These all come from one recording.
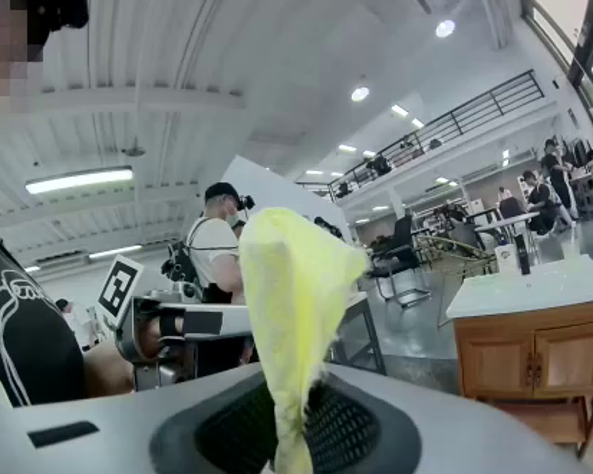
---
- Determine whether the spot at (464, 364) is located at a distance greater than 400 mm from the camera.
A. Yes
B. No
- A. Yes
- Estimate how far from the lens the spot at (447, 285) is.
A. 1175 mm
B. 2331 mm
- B. 2331 mm
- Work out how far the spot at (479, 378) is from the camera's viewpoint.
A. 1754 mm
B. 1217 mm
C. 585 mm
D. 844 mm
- C. 585 mm
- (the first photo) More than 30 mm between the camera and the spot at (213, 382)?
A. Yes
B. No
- A. Yes
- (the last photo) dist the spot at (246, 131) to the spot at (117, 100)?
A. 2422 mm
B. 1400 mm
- B. 1400 mm
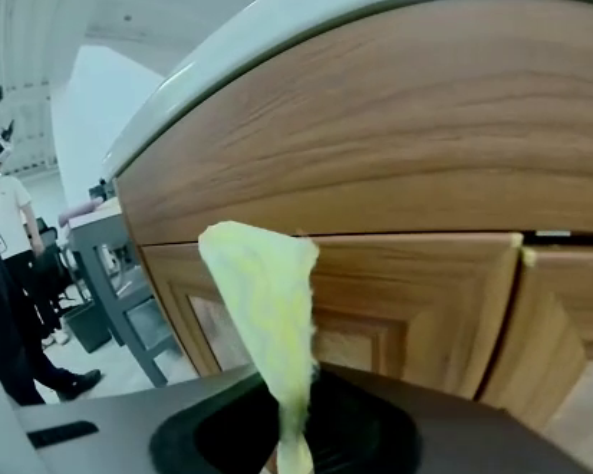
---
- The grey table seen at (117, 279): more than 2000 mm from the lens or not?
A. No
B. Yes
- A. No
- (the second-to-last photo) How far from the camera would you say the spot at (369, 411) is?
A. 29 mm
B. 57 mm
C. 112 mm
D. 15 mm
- B. 57 mm
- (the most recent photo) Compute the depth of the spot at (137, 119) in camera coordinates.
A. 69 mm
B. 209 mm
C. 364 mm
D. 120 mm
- D. 120 mm
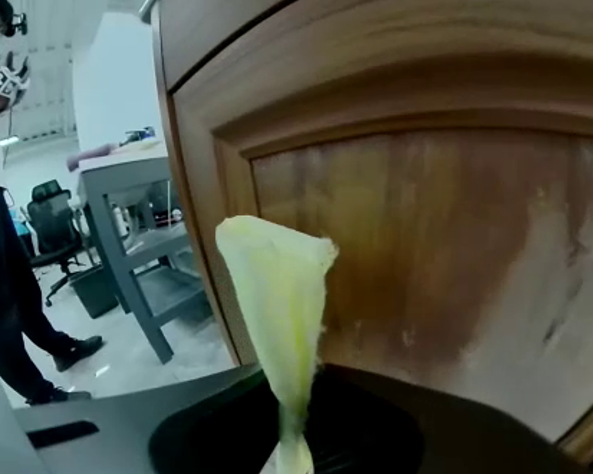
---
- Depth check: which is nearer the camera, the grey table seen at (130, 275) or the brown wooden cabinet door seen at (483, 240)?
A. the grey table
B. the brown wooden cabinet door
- B. the brown wooden cabinet door
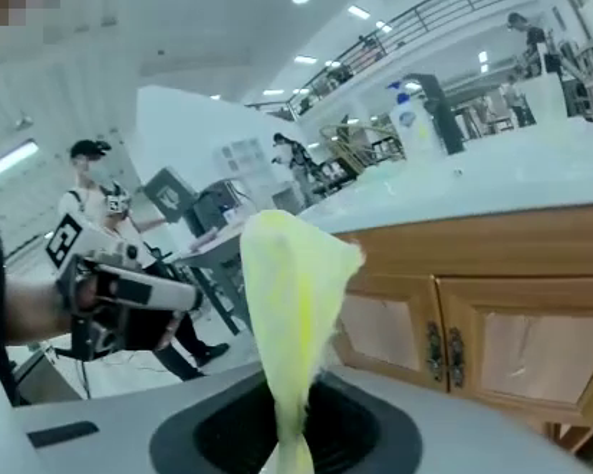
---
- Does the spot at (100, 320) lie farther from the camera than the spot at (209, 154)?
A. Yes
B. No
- B. No
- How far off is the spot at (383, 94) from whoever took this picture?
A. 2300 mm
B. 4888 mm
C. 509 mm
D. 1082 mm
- B. 4888 mm
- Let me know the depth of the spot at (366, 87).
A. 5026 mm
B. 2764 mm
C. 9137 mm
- A. 5026 mm
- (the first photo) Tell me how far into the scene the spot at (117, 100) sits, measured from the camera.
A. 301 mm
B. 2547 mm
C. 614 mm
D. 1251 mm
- D. 1251 mm
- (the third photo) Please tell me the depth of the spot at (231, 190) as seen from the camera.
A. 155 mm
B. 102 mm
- B. 102 mm
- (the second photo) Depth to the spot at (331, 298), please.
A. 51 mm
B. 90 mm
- B. 90 mm
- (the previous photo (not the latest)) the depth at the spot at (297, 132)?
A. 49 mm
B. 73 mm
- B. 73 mm
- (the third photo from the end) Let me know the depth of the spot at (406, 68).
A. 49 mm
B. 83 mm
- A. 49 mm
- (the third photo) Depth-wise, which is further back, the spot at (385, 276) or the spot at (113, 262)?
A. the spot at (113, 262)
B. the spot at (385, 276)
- A. the spot at (113, 262)
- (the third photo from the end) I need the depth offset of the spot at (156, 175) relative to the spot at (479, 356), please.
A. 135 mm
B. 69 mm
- B. 69 mm
